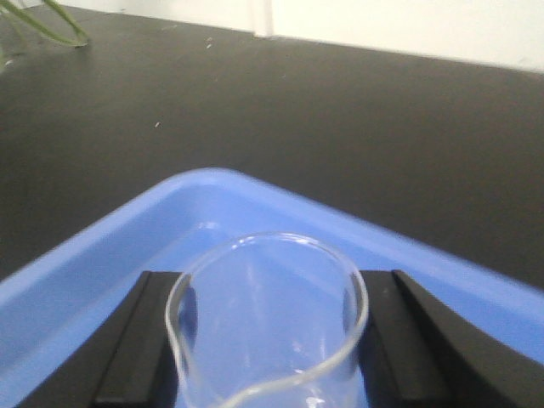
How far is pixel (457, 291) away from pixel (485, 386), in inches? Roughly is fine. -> about 5 in
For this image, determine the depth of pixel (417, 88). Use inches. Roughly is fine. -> about 17 in
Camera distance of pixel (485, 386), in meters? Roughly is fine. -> about 0.07 m
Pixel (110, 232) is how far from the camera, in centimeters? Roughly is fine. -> about 23 cm
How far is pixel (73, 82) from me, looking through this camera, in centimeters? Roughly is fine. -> about 56 cm
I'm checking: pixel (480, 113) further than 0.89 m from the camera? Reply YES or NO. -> NO
